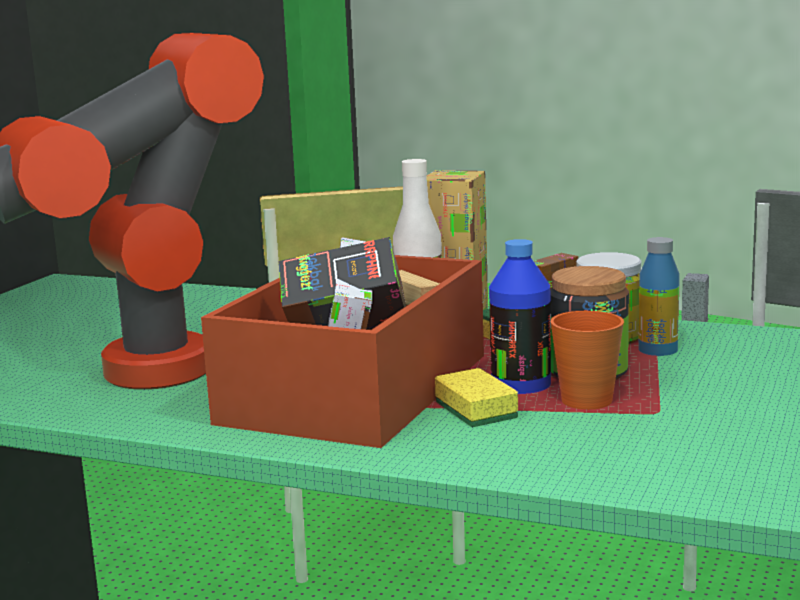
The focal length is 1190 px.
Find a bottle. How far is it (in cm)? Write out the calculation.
Location: (659, 299)
Edge pixels: (659, 237), (659, 355)
Size in pixels = 355 - 237 = 118 px
True size ~ 14.2 cm
Depth = focal length * true size / size in pixels = 1190 * 14.2 / 118 = 143.2 cm
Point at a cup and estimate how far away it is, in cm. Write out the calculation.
Location: (587, 357)
Edge pixels: (587, 311), (587, 409)
Size in pixels = 409 - 311 = 98 px
True size ~ 11.0 cm
Depth = focal length * true size / size in pixels = 1190 * 11.0 / 98 = 133.6 cm
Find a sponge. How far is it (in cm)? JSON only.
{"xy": [476, 397], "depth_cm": 123.2}
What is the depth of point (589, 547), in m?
2.919
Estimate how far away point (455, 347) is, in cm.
136.2
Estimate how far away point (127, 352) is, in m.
1.413
